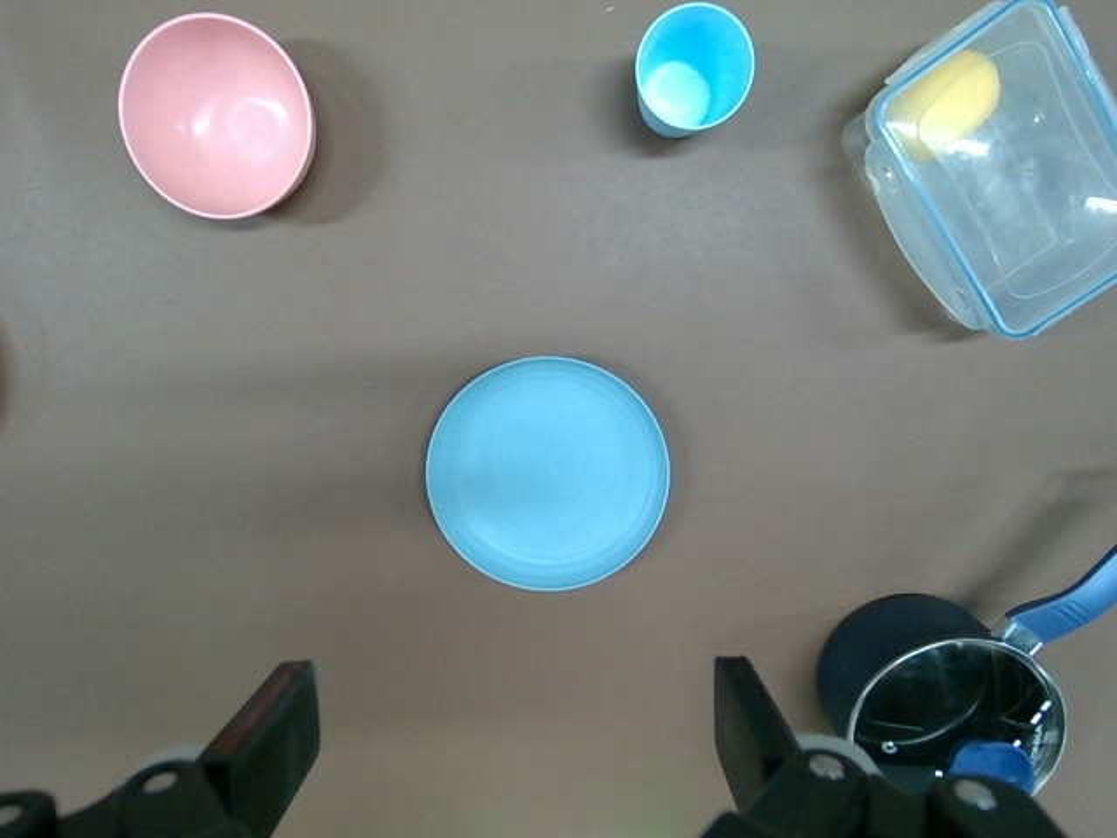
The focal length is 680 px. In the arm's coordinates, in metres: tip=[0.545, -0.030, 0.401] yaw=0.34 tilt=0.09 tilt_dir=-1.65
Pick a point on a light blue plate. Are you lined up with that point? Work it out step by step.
Light blue plate: pixel (548, 473)
Spot straight below the gripper: (563, 396)
Offset right in the image ≈ -0.013 m
Offset up in the image ≈ -0.066 m
Image right, in the arm's axes = (cos(yaw), sin(yaw)) = (cos(0.34), sin(0.34)) = (0.943, 0.333)
Image up, in the arm's axes = (-sin(yaw), cos(yaw)) = (-0.333, 0.943)
Move = offset right * image right + offset up * image up = -0.013 * (0.943, 0.333) + (-0.066) * (-0.333, 0.943) = (0.010, -0.067) m
New position = tip + move = (0.545, -0.030) + (0.010, -0.067) = (0.555, -0.097) m
Length of the move = sqrt(0.010^2 + (-0.067)^2) = 0.068 m
Lined up (within 0.02 m)? 0.068 >= 0.02, so no
